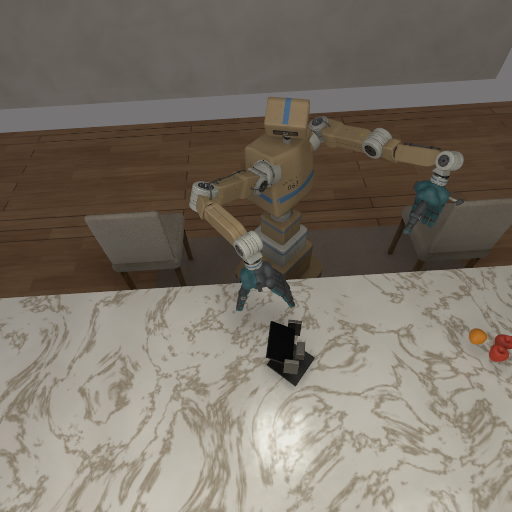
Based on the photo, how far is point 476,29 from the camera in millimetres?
3885

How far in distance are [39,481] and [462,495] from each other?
1413 millimetres

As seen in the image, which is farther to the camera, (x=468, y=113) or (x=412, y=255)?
(x=468, y=113)

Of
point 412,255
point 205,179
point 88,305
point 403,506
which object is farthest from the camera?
point 205,179

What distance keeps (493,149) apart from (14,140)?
512.4 cm

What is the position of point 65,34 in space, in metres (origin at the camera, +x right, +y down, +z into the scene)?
(-2.007, -2.334, 3.705)

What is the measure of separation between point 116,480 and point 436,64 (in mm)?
4990

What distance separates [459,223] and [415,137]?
7.026ft

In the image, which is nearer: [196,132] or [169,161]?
[169,161]

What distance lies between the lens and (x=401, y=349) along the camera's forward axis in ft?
4.706

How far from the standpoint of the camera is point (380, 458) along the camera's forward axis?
121.1cm

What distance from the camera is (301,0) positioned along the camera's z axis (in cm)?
357.4

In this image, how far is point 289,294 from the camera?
1245mm

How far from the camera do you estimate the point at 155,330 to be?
1521 mm

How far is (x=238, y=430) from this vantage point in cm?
127.8

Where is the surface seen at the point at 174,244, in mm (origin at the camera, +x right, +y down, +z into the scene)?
(-532, -75, 2294)

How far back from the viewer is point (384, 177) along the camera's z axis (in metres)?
3.372

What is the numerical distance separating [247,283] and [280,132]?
71.9cm

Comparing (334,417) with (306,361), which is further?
(306,361)

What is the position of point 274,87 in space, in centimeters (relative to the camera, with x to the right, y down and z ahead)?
(22.6, -205.5, 428.9)

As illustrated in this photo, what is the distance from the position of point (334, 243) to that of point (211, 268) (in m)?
1.032

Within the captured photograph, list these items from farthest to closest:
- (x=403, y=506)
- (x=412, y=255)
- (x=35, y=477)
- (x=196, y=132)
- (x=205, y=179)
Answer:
(x=196, y=132), (x=205, y=179), (x=412, y=255), (x=35, y=477), (x=403, y=506)

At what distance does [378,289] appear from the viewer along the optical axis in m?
1.603
